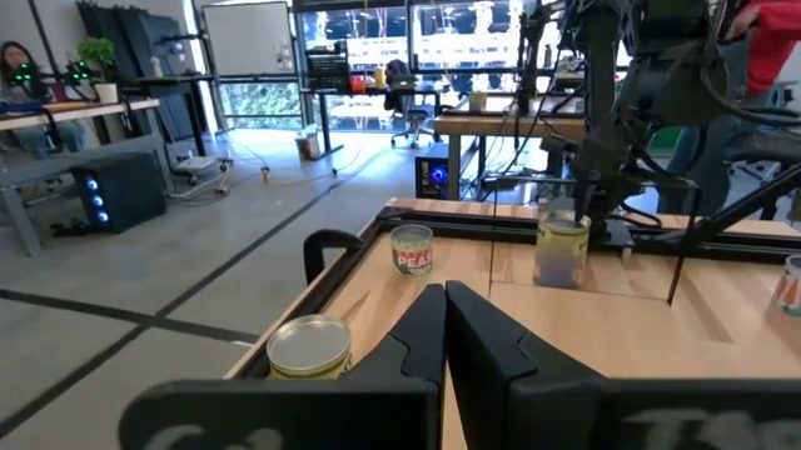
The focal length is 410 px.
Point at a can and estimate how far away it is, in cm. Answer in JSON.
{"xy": [309, 341], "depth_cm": 34.0}
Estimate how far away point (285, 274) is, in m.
2.330
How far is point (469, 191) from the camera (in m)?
2.919
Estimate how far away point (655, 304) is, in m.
0.451
